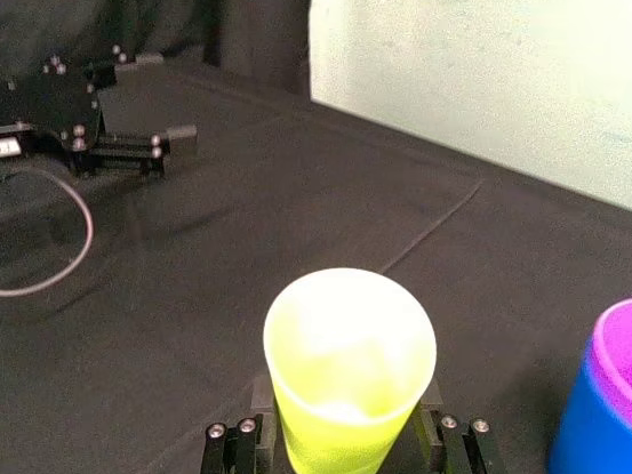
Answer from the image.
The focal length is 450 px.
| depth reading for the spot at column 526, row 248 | 35 centimetres. |
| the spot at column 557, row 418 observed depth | 24 centimetres. |
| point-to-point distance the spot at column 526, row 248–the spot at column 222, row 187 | 27 centimetres. |
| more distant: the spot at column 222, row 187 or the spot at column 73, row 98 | The spot at column 222, row 187. |
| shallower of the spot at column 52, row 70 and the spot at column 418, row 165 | The spot at column 52, row 70. |
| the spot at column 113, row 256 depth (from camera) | 35 centimetres. |
